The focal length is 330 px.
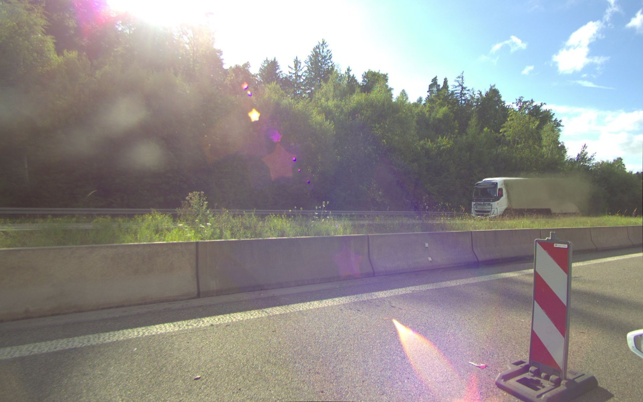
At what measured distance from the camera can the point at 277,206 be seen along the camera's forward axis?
1159 inches

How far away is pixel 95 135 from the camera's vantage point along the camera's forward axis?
21359 millimetres

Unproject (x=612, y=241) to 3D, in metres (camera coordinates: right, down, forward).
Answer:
(11.65, 1.49, 13.32)

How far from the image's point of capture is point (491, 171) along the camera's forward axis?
43.5 meters

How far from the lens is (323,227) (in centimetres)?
699

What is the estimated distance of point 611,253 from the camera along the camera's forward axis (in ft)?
34.6

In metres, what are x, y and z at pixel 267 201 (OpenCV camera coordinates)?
(-4.87, -0.14, 28.22)

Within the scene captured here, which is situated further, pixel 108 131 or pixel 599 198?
pixel 599 198

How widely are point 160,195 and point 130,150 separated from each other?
3.64 meters

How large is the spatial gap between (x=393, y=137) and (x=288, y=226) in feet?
94.2

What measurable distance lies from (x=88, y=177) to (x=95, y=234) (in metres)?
21.2

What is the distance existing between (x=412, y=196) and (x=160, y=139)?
26.0 meters

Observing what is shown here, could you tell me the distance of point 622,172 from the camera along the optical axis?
69.3m

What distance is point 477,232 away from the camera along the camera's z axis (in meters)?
9.09

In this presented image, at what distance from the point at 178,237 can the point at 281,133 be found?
78.0 feet

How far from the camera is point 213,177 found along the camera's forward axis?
26073 millimetres

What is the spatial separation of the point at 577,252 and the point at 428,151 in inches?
1346

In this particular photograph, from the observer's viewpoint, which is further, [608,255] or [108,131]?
[108,131]

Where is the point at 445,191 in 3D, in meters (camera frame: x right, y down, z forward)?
(15.22, -1.43, 41.34)

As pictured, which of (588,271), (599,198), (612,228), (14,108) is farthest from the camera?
(599,198)

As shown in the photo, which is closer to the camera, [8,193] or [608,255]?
[608,255]

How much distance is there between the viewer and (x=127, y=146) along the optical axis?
22987 mm

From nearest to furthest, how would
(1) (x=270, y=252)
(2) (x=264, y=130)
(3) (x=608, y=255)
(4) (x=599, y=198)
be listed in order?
(1) (x=270, y=252) < (3) (x=608, y=255) < (2) (x=264, y=130) < (4) (x=599, y=198)
